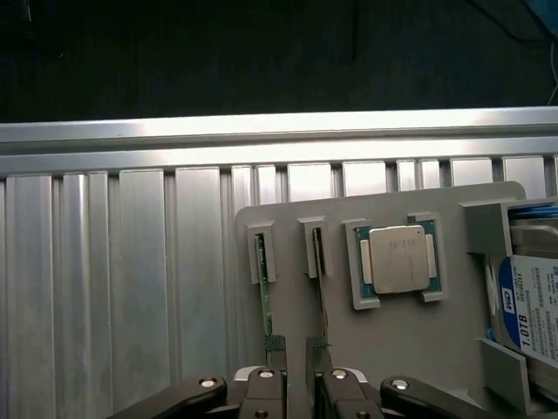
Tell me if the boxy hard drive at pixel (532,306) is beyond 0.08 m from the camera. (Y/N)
Y.
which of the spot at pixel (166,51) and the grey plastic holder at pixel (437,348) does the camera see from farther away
The spot at pixel (166,51).
